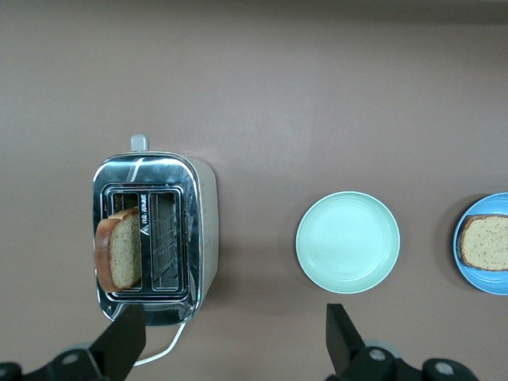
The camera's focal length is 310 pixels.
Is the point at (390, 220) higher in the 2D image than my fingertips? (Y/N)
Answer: Y
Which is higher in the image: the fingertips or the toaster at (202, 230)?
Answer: the toaster at (202, 230)
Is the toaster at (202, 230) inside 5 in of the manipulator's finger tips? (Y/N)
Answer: N
